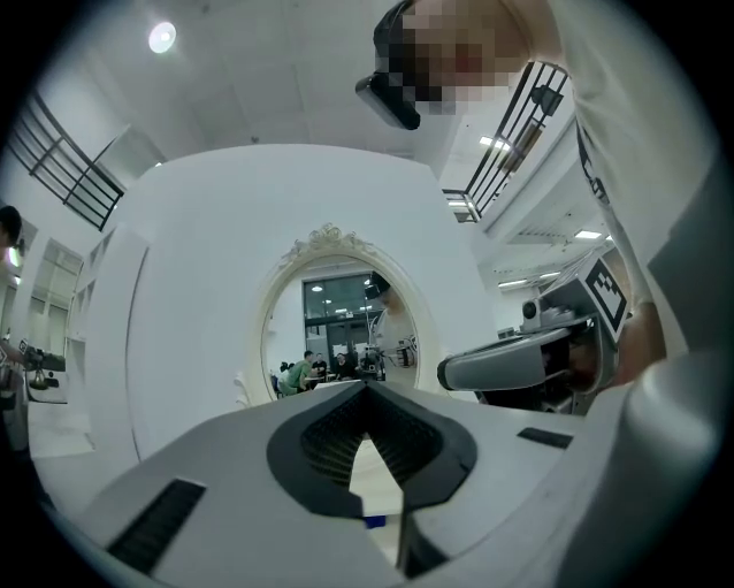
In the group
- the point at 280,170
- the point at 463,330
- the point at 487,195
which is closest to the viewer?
the point at 463,330

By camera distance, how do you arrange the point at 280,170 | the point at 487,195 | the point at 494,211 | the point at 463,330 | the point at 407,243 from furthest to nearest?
the point at 487,195 → the point at 494,211 → the point at 280,170 → the point at 407,243 → the point at 463,330

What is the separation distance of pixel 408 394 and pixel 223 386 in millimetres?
578

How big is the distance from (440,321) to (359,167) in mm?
748

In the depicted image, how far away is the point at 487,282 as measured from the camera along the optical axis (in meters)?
3.77

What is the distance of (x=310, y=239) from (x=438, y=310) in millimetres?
445

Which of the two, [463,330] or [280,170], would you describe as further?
[280,170]

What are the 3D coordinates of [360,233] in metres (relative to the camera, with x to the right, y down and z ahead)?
(-0.021, -0.201, 0.551)

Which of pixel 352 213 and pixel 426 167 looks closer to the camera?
pixel 352 213

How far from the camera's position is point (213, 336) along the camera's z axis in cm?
43.4

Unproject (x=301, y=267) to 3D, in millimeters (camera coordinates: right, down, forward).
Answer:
(-208, -85, 532)

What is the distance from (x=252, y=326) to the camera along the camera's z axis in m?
0.44

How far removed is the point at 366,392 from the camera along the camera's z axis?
10.1 centimetres

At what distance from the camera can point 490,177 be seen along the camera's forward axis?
242.6cm

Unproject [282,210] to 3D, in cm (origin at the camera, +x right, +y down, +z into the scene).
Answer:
(-32.1, -31.9, 58.4)

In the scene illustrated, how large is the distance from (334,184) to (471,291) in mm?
665

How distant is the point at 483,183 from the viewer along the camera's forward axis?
2559 mm

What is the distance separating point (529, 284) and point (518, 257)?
1.83 meters

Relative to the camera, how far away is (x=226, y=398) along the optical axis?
379 millimetres

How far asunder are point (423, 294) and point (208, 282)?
728 millimetres

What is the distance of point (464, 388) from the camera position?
0.11 meters

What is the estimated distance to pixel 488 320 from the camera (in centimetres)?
50.2

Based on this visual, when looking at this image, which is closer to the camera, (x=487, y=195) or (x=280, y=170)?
(x=280, y=170)
